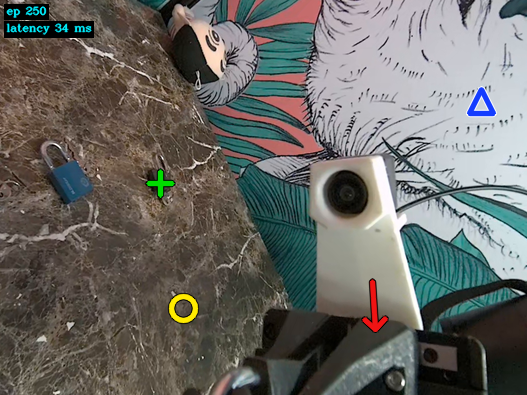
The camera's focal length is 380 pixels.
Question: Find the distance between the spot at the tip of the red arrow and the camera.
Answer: 6.2 in

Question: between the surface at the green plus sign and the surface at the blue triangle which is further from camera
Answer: The surface at the blue triangle

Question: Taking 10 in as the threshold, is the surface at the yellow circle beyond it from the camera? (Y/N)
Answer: Y

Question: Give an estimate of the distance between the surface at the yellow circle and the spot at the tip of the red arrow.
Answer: 13.5 in

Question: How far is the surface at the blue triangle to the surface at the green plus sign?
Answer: 21.4 in

